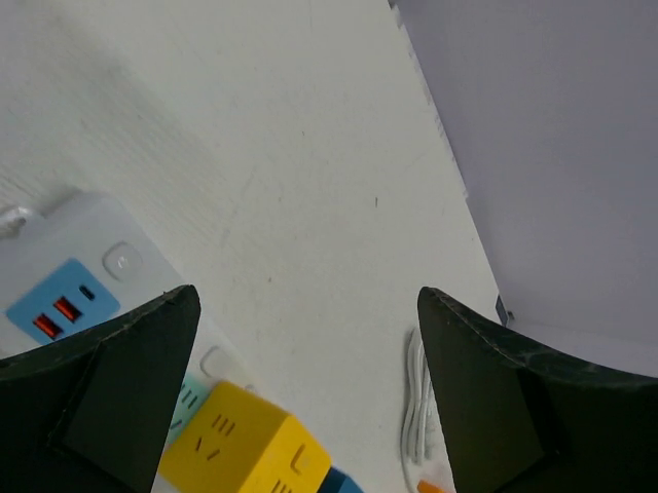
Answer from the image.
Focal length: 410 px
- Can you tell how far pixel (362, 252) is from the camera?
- I'd say 0.41 meters.
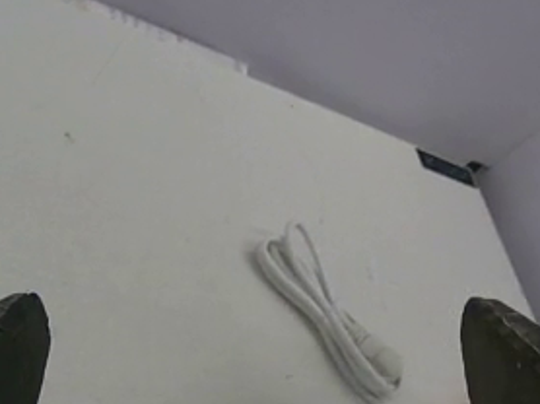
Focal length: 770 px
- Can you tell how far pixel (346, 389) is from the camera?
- I'd say 0.64 meters.
